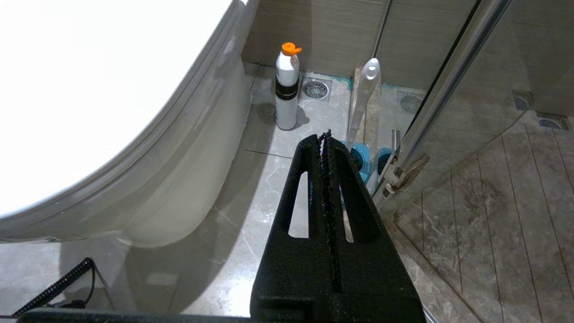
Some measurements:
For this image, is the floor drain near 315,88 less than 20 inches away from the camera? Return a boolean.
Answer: False
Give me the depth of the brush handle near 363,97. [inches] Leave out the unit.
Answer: 19.2
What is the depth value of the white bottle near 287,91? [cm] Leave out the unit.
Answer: 78.0
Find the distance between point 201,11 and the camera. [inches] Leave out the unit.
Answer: 20.0
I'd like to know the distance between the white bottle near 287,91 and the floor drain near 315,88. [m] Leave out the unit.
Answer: 0.263
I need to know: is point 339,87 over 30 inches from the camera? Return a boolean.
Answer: True
